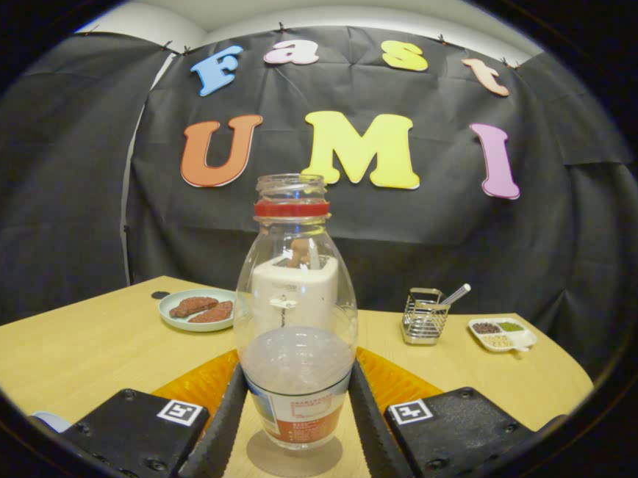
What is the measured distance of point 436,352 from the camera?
1.085 ft

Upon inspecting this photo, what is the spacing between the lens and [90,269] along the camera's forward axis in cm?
64.4

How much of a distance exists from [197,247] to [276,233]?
75.8 cm

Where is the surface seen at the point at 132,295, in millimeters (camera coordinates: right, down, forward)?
(-486, 163, 476)

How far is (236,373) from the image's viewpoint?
0.099 metres

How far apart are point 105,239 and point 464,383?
4.092 ft

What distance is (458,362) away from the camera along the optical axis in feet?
0.969

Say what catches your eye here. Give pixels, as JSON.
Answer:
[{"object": "clear plastic bottle", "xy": [295, 327]}]

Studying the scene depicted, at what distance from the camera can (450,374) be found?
267 millimetres

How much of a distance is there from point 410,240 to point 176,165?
0.869m

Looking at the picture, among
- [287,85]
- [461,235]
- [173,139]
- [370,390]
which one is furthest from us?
[173,139]

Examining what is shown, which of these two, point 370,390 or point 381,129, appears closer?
point 370,390

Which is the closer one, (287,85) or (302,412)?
(302,412)

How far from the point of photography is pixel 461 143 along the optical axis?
0.589m

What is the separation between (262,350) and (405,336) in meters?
0.363

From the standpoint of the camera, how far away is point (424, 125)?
614mm

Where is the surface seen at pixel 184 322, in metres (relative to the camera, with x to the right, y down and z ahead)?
(-0.239, 0.169, 0.356)

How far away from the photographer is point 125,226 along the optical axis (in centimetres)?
82.3
